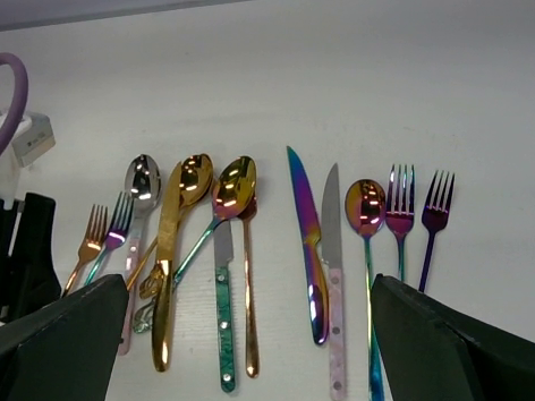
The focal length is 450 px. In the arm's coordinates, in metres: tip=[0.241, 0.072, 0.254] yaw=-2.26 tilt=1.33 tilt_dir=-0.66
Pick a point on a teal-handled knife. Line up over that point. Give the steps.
Teal-handled knife: pixel (222, 235)
Going straight down, the gripper lands at: (293, 384)
Error right in the image ≈ -0.064 m
Error up in the image ≈ 0.144 m
Image right, in the arm's axes = (cos(yaw), sin(yaw)) = (cos(-2.26), sin(-2.26)) = (-0.636, -0.772)
Image up, in the arm's axes = (-sin(yaw), cos(yaw)) = (0.772, -0.636)
Move = error right × image right + error up × image up = -0.064 × (-0.636, -0.772) + 0.144 × (0.772, -0.636) = (0.152, -0.042) m
New position = tip + move = (0.241, 0.072) + (0.152, -0.042) = (0.393, 0.030) m
Distance to move = √(0.152² + (-0.042)²) = 0.158 m
Already lined up (within 0.02 m)? 0.158 ≥ 0.02, so no
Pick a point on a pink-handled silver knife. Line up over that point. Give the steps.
Pink-handled silver knife: pixel (331, 244)
Going straight down, the gripper lands at: (293, 384)
Error right in the image ≈ 0.042 m
Error up in the image ≈ 0.127 m
Image right, in the arm's axes = (cos(yaw), sin(yaw)) = (cos(-2.26), sin(-2.26)) = (-0.636, -0.772)
Image up, in the arm's axes = (-sin(yaw), cos(yaw)) = (0.772, -0.636)
Move = error right × image right + error up × image up = 0.042 × (-0.636, -0.772) + 0.127 × (0.772, -0.636) = (0.071, -0.113) m
New position = tip + move = (0.241, 0.072) + (0.071, -0.113) = (0.312, -0.041) m
Distance to move = √(0.071² + (-0.113)²) = 0.133 m
Already lined up (within 0.02 m)? 0.133 ≥ 0.02, so no
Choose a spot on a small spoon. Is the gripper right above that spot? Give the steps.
Small spoon: pixel (364, 198)
Going straight down, the gripper lands at: (293, 384)
Error right in the image ≈ 0.075 m
Error up in the image ≈ 0.163 m
Image right, in the arm's axes = (cos(yaw), sin(yaw)) = (cos(-2.26), sin(-2.26)) = (-0.636, -0.772)
Image up, in the arm's axes = (-sin(yaw), cos(yaw)) = (0.772, -0.636)
Move = error right × image right + error up × image up = 0.075 × (-0.636, -0.772) + 0.163 × (0.772, -0.636) = (0.078, -0.162) m
New position = tip + move = (0.241, 0.072) + (0.078, -0.162) = (0.319, -0.090) m
Distance to move = √(0.078² + (-0.162)²) = 0.180 m
Lined up (within 0.02 m)? 0.180 ≥ 0.02, so no
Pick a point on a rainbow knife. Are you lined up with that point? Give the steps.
Rainbow knife: pixel (308, 219)
Going straight down, the gripper lands at: (293, 384)
Error right in the image ≈ 0.023 m
Error up in the image ≈ 0.155 m
Image right, in the arm's axes = (cos(yaw), sin(yaw)) = (cos(-2.26), sin(-2.26)) = (-0.636, -0.772)
Image up, in the arm's axes = (-sin(yaw), cos(yaw)) = (0.772, -0.636)
Move = error right × image right + error up × image up = 0.023 × (-0.636, -0.772) + 0.155 × (0.772, -0.636) = (0.105, -0.116) m
New position = tip + move = (0.241, 0.072) + (0.105, -0.116) = (0.346, -0.044) m
Distance to move = √(0.105² + (-0.116)²) = 0.156 m
Lined up (within 0.02 m)? 0.156 ≥ 0.02, so no
